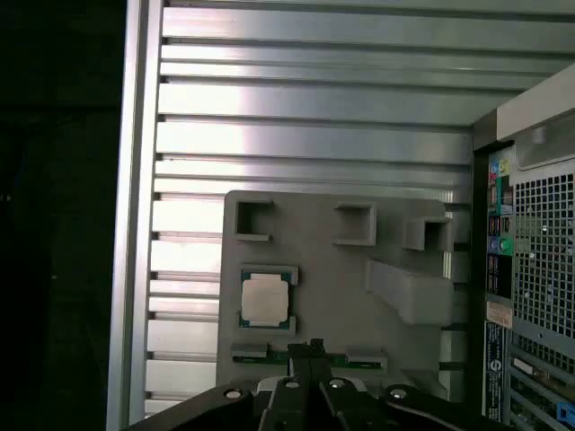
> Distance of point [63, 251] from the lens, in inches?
47.0 in
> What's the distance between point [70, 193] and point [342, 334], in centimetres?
117.1 cm
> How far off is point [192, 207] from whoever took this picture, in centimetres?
35.8 cm
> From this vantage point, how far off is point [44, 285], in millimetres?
1191 mm
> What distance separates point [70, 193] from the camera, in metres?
1.195 m
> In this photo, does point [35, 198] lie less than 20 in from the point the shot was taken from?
nope
